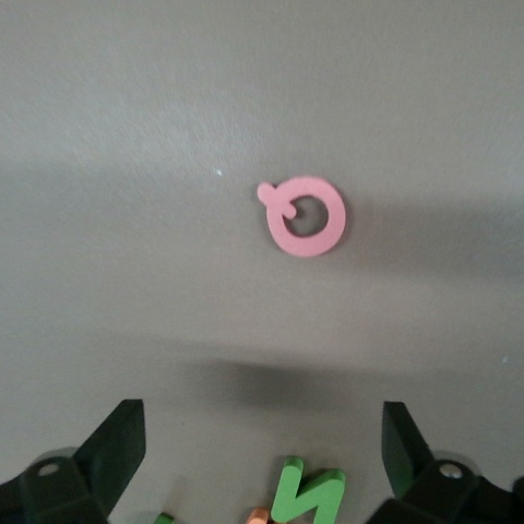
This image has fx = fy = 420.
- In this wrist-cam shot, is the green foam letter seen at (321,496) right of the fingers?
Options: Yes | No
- Yes
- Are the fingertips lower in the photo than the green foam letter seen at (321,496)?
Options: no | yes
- no
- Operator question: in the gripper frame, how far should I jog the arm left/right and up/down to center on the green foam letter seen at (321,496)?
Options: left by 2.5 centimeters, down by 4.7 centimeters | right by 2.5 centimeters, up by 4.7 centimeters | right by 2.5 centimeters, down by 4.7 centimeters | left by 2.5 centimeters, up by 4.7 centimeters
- right by 2.5 centimeters, down by 4.7 centimeters
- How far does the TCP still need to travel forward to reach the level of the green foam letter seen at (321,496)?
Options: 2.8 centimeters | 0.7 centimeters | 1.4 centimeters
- 2.8 centimeters
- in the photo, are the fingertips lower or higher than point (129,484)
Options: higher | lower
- higher
